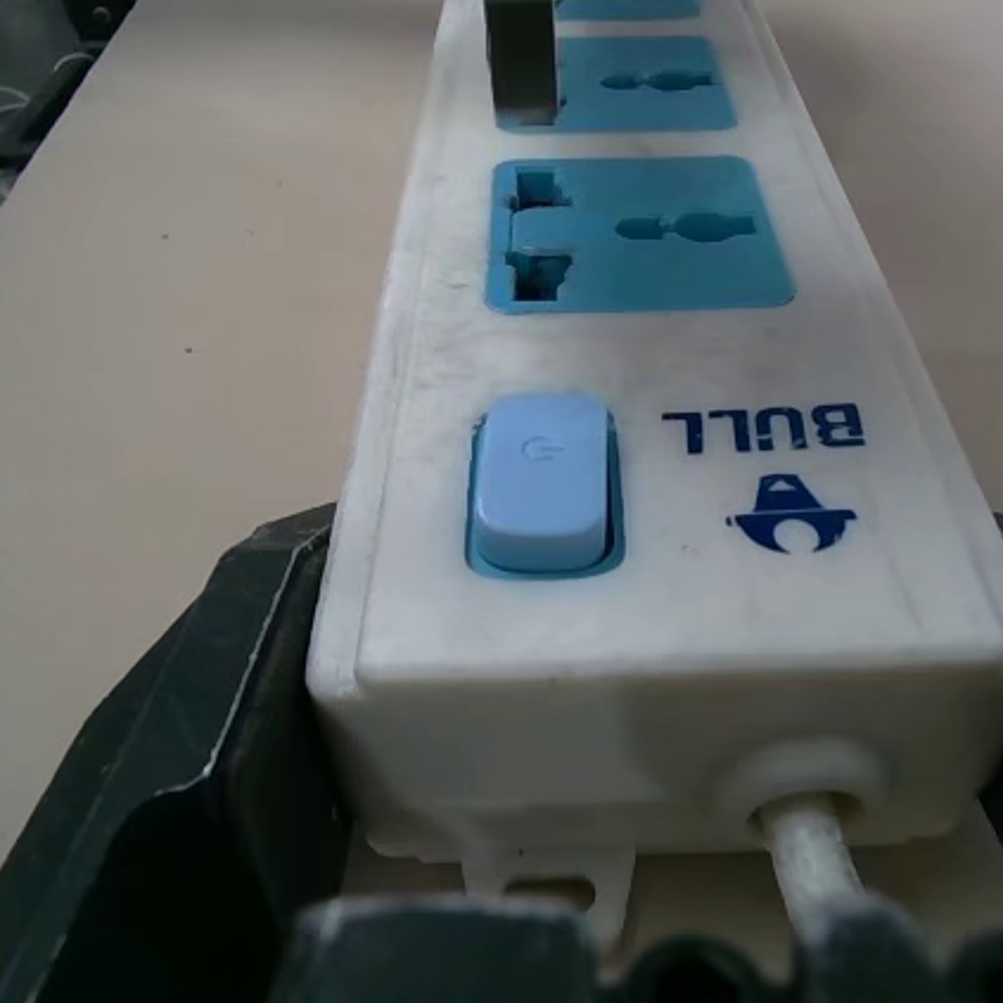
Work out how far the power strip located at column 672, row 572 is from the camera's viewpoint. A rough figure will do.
The camera is 0.07m from the power strip located at column 672, row 572.
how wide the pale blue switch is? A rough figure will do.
It's about 0.01m across.
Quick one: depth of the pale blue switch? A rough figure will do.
About 0.07m.
